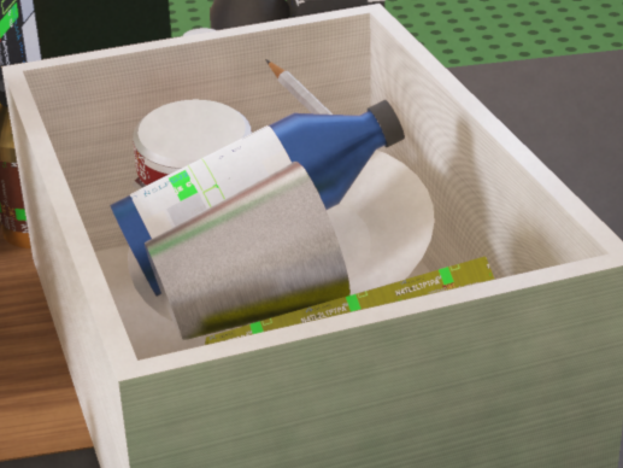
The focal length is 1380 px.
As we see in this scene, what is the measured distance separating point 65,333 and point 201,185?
0.504 feet

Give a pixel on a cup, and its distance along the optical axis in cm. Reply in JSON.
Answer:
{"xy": [250, 257], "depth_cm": 78.3}

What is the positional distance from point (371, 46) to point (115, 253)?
26.4 cm

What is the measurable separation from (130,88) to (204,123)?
8.6cm

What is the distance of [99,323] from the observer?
2.418ft

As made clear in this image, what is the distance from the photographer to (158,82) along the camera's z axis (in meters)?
1.051

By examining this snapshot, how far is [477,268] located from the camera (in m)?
0.831

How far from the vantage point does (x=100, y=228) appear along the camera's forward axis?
1.098 meters

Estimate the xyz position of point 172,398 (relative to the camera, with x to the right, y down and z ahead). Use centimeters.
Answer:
(-7.2, 8.5, 71.2)

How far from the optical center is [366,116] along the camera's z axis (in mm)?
918

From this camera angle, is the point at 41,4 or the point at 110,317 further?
the point at 41,4

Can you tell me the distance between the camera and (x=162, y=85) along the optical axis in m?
1.053

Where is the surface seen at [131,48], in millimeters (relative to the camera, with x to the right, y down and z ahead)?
(-135, -140, 1037)

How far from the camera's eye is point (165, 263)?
2.578 feet

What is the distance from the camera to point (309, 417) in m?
0.750

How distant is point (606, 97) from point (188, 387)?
73.4 centimetres
